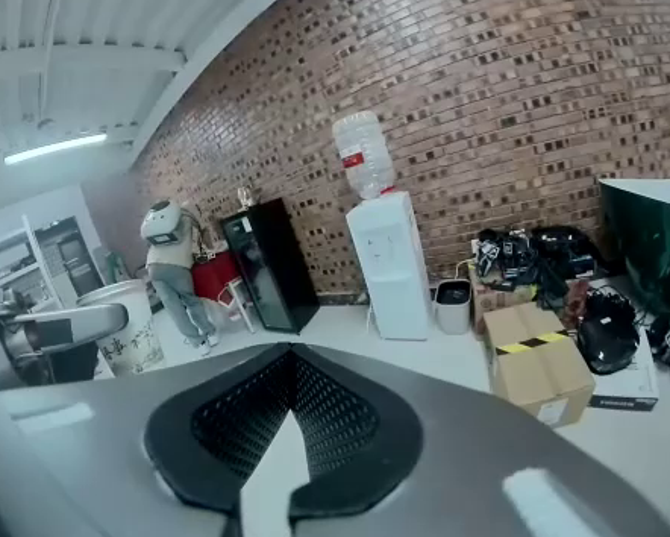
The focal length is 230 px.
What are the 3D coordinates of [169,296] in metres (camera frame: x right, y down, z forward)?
(-1.390, 0.273, 1.637)

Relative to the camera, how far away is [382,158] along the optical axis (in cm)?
105.3

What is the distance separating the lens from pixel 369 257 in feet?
4.075

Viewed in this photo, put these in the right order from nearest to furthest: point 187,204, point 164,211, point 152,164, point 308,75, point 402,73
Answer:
point 402,73 < point 308,75 < point 164,211 < point 187,204 < point 152,164

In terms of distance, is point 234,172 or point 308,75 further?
point 234,172

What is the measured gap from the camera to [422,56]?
95.7cm

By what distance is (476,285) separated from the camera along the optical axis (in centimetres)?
115.2

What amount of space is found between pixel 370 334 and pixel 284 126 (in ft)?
5.310

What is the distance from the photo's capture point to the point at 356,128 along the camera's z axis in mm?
976

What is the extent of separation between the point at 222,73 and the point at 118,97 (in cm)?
162.5

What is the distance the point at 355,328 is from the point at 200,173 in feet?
7.034

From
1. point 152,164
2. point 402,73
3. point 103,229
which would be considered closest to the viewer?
point 402,73

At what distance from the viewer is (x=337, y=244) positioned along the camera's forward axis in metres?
1.779

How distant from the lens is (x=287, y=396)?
10.5 centimetres

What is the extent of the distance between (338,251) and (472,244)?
37.02 inches

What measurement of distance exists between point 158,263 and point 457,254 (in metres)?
2.220

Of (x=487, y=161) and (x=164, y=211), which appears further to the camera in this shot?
(x=164, y=211)

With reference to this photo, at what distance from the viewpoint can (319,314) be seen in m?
2.010

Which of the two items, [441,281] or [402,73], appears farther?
[441,281]

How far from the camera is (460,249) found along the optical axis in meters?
1.429

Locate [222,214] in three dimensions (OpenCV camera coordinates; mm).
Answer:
(-1177, -555, 2158)

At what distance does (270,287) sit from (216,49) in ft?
7.054

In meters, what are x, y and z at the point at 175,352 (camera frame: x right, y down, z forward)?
(-1.599, 0.916, 1.960)
